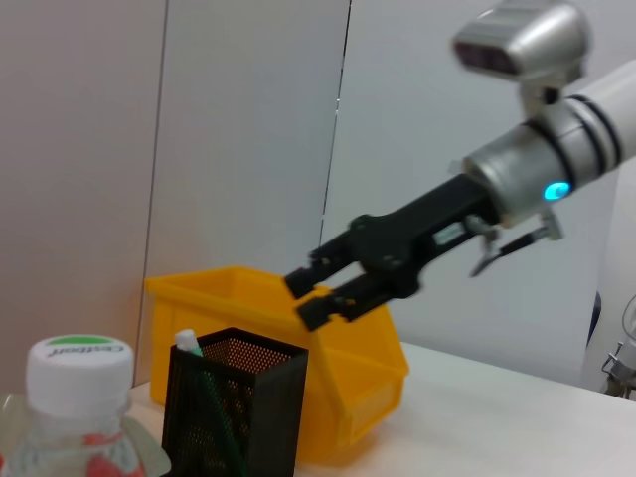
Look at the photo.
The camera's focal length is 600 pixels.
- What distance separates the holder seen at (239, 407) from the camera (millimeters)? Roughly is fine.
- 387 mm
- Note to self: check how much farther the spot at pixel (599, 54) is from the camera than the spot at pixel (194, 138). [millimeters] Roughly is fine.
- 184 mm
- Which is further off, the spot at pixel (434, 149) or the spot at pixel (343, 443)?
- the spot at pixel (434, 149)
